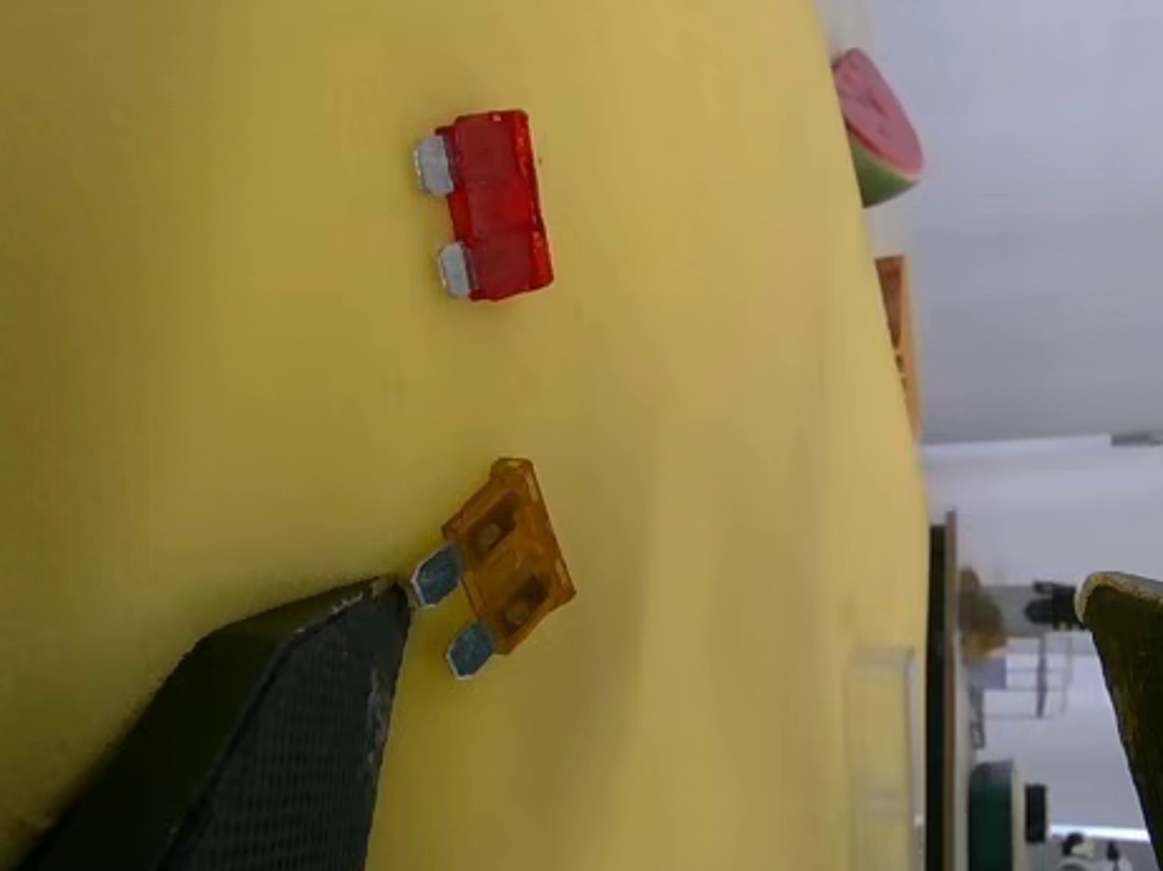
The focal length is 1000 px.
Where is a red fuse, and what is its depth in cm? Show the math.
Location: (479, 164)
Edges: (467, 118), (496, 297)
Span in the image = √((496 − 467)² + (297 − 118)²) = 181 px
Physical span ≈ 1.8 cm
Depth = focal length × physical span / span in the image = 1000 × 1.8 / 181 = 9.9 cm
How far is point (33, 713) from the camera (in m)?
0.061
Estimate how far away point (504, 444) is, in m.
0.119
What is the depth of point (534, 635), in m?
0.124
